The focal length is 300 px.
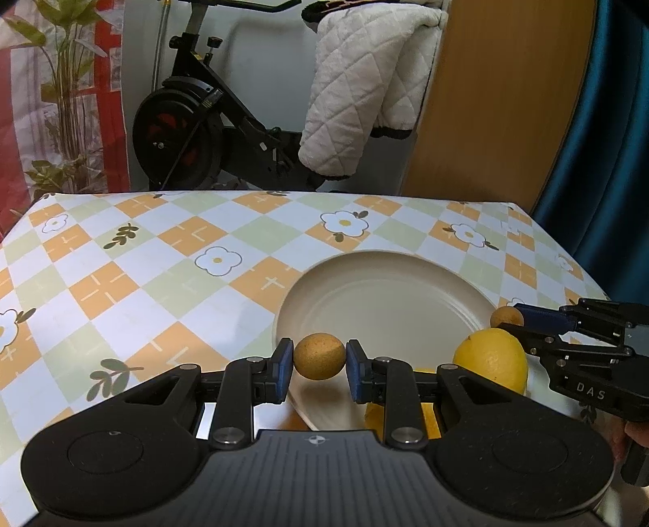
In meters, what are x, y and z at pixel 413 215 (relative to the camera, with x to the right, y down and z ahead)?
(0.133, -0.081, 0.398)

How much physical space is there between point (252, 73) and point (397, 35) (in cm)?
77.4

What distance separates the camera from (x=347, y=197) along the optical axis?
1.349 feet

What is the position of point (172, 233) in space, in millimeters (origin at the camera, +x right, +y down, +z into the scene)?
(-153, -43, 293)

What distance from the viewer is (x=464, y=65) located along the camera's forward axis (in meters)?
0.424

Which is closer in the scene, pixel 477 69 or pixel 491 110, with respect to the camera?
pixel 477 69

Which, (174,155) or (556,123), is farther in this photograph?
(174,155)

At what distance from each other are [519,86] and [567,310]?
1.637ft

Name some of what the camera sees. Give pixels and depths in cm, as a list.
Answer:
- lemon (491, 359): 16.2 cm
- small brown kiwi (319, 357): 14.5 cm
- white quilted cloth (365, 89): 60.5 cm
- exercise bike (195, 134): 96.8 cm
- cream plate (390, 300): 25.4 cm
- wooden panel (499, 101): 44.4 cm

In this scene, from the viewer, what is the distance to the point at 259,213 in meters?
0.345

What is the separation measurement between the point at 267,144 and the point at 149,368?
2.415 ft

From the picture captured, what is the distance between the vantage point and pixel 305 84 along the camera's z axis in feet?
3.452

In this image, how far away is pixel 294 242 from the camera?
31.2 cm

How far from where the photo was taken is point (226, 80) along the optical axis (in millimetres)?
1090

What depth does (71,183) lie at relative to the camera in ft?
2.061

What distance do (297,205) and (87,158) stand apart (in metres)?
0.757

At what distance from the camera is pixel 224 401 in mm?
74

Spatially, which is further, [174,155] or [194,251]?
[174,155]
